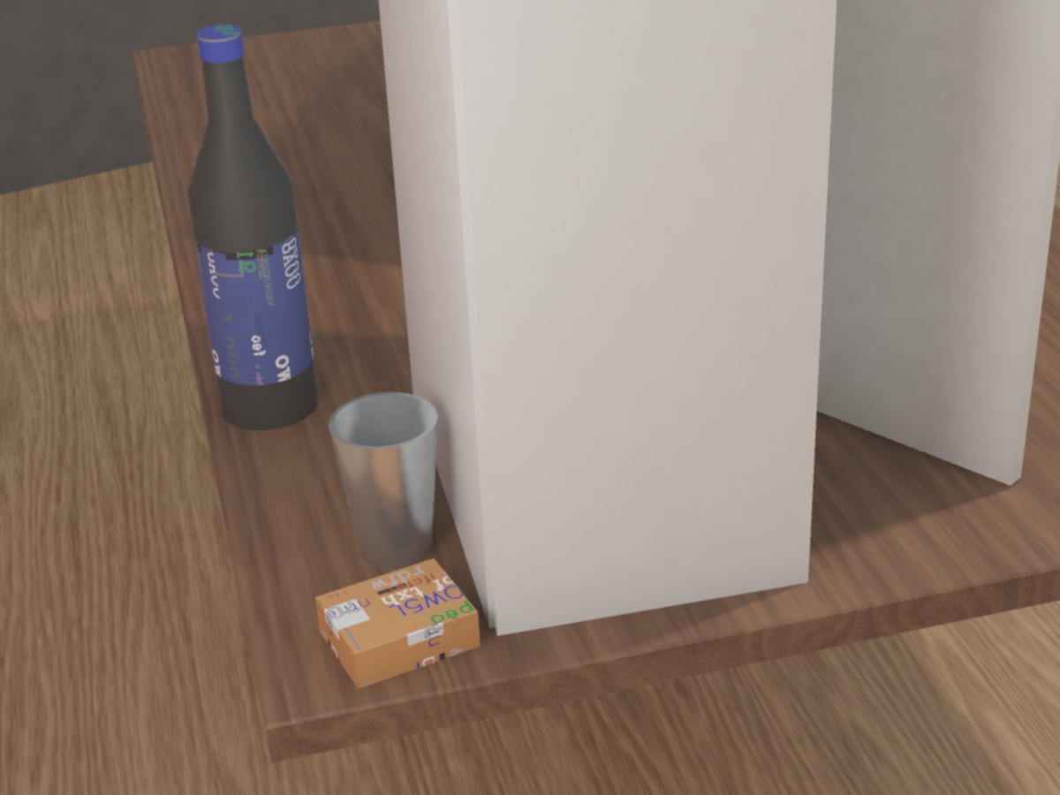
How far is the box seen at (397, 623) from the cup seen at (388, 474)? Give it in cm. 10.2 cm
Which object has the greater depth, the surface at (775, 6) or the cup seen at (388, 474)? The cup seen at (388, 474)
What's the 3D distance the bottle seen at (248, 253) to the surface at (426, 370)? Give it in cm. 15.3 cm
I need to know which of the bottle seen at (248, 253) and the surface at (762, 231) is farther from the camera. The bottle seen at (248, 253)
